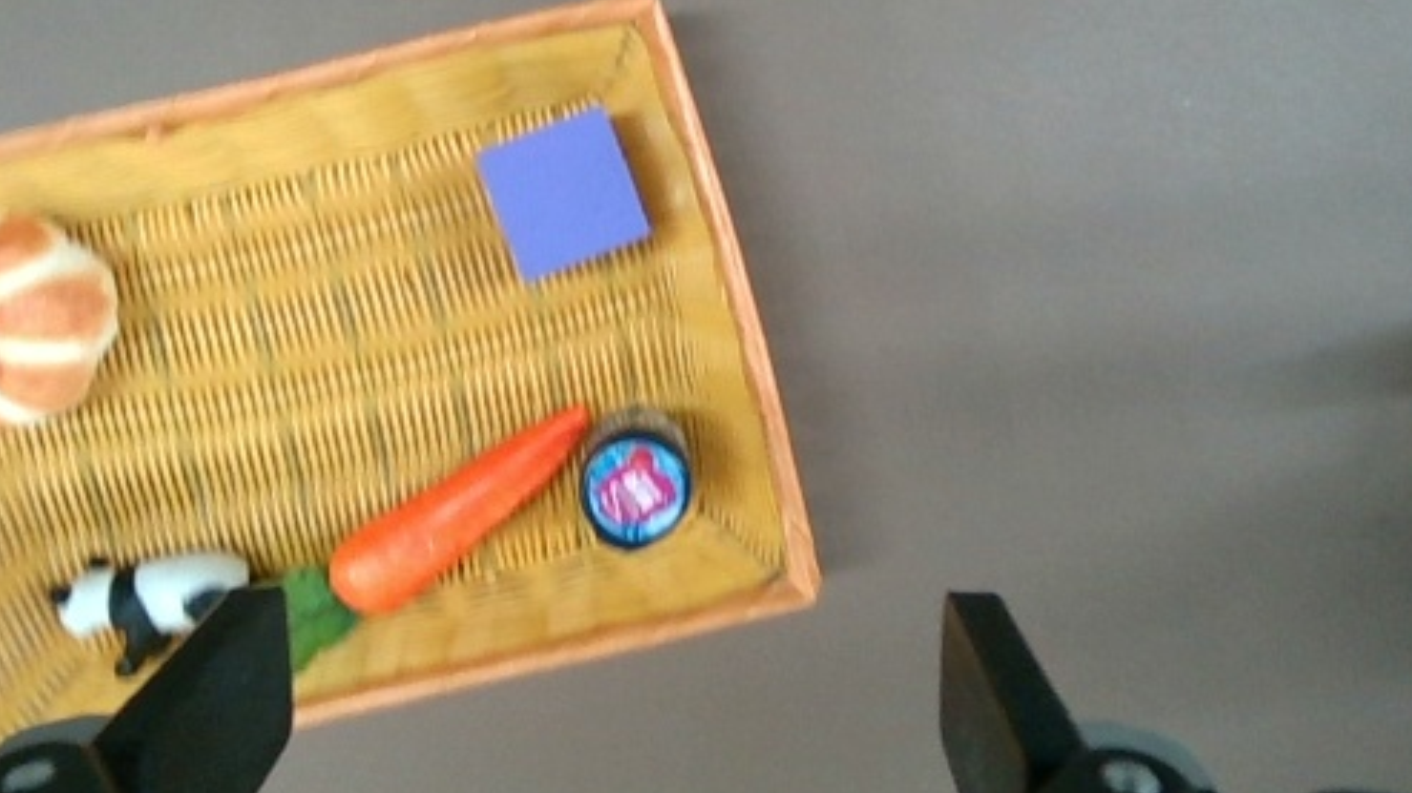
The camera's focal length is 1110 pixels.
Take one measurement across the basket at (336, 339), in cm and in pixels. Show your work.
True size: about 27.9 cm
Edges: (226, 86), (371, 704)
Size in the image = sqrt((371 - 226)^2 + (704 - 86)^2) = 635 px
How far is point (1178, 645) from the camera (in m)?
0.57
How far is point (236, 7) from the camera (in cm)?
54.1
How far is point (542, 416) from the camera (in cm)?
54.5
